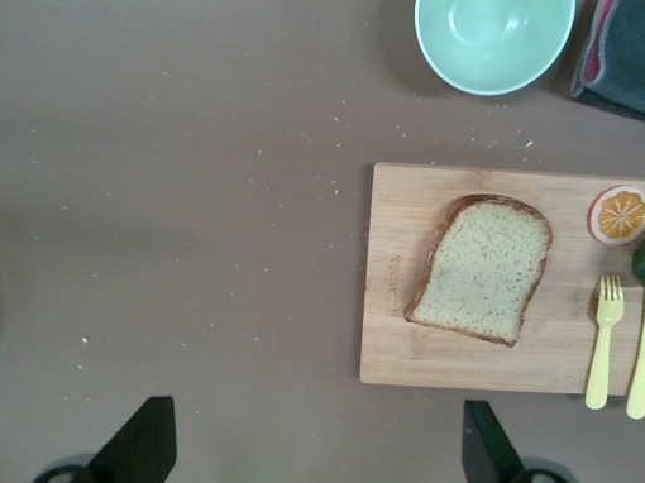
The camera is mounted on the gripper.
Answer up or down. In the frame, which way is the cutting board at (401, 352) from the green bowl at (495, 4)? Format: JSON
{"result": "down"}
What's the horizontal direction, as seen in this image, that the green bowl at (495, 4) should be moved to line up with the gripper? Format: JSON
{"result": "left"}
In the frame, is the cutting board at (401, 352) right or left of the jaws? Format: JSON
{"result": "right"}
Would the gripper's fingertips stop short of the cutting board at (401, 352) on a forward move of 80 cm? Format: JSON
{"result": false}
